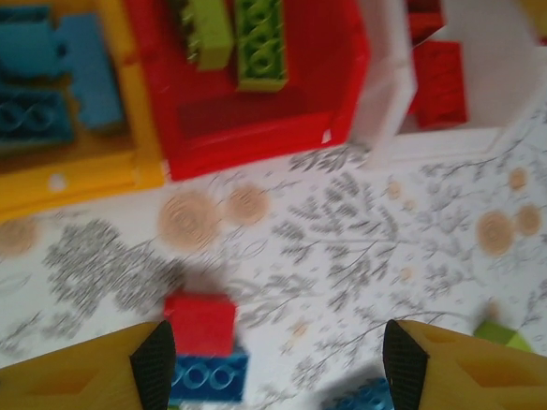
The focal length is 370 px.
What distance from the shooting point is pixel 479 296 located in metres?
0.31

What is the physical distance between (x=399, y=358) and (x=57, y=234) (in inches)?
8.53

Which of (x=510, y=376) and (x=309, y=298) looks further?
(x=309, y=298)

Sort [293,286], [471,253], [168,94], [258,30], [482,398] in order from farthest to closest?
[471,253] > [293,286] > [258,30] > [168,94] > [482,398]

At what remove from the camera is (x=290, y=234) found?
0.874 ft

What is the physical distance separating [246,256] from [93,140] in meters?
0.12

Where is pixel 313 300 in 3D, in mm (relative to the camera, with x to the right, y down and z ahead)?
(29, 70, 269)

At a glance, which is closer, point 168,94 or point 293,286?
point 168,94

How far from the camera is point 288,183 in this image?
26.7cm

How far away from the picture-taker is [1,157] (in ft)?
0.67

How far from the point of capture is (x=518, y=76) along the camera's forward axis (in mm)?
256

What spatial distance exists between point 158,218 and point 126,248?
28 millimetres

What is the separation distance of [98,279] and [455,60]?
11.99 inches

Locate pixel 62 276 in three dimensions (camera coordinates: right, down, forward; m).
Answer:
(-0.131, 0.045, 0.225)

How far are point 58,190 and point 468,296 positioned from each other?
314 mm

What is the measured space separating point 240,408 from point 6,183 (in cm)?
20.1

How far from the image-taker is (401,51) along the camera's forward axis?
20.7cm

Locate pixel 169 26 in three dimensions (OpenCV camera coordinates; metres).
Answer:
(-0.071, -0.120, 0.244)

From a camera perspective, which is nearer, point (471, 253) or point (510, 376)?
point (510, 376)

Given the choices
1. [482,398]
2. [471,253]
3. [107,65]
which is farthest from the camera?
[471,253]

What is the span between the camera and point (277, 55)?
0.24 metres

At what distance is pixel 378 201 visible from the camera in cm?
28.7

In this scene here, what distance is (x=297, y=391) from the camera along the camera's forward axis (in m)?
0.26
